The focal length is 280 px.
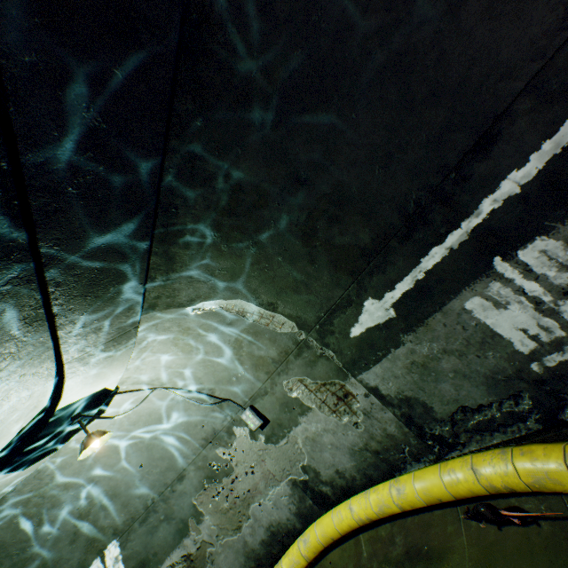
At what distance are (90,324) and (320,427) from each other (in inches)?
158

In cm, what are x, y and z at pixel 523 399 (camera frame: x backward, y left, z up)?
(-305, -257, -124)

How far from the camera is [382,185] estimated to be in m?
2.78

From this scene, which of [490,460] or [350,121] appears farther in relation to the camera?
[490,460]

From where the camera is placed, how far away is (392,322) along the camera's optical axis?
3547 millimetres

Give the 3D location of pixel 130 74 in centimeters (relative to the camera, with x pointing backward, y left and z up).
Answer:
(-152, 82, 112)

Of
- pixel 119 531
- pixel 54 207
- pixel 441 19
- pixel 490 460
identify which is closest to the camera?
pixel 54 207

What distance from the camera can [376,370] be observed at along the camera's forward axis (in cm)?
400

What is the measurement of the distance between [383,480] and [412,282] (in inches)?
141

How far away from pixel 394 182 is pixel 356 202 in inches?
15.7

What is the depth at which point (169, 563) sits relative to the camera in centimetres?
531

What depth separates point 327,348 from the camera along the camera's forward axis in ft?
14.1

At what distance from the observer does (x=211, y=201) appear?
2.71 m

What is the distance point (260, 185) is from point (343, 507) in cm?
531

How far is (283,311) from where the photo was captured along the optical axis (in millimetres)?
4188

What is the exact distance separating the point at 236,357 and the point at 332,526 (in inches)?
130

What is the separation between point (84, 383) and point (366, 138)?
414 cm

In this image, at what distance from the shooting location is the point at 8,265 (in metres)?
1.83

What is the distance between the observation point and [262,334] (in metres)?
4.60

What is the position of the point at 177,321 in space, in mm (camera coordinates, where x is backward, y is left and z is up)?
(-4043, 1522, -537)

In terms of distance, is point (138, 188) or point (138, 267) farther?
point (138, 267)

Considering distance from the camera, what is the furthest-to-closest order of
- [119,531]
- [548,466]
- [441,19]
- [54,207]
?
[119,531], [548,466], [441,19], [54,207]

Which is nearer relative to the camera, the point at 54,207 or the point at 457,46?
the point at 54,207
